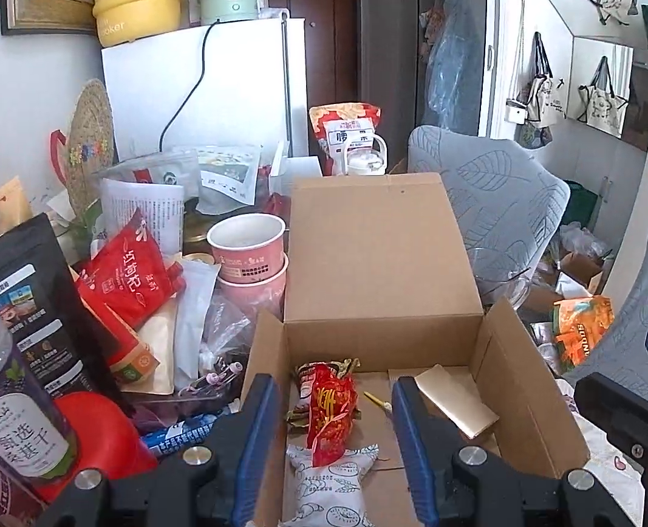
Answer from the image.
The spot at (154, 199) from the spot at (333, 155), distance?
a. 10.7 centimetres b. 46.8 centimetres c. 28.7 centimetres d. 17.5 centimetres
b
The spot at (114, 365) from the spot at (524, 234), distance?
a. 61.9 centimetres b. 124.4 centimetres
a
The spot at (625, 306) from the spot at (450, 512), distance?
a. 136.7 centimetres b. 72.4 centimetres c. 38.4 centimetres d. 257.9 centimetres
b
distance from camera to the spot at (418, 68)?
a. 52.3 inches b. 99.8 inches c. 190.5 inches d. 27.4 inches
b
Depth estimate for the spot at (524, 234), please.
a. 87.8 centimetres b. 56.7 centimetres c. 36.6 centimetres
b
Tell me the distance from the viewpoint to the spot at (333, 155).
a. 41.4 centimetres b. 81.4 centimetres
b
